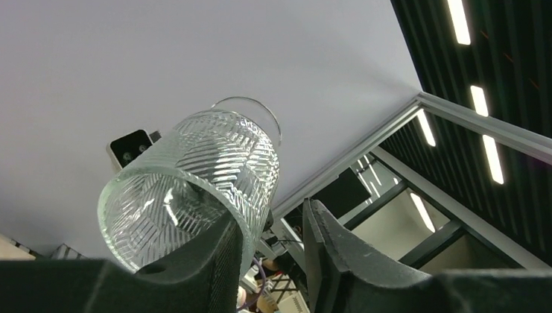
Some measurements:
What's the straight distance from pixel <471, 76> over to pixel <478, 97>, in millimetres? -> 194
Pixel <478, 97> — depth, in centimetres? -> 246.5
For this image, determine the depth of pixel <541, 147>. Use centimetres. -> 57.7
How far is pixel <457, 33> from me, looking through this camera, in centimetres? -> 218.4
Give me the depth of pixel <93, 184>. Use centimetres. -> 70.4
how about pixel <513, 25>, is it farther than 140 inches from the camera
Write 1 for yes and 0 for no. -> 0
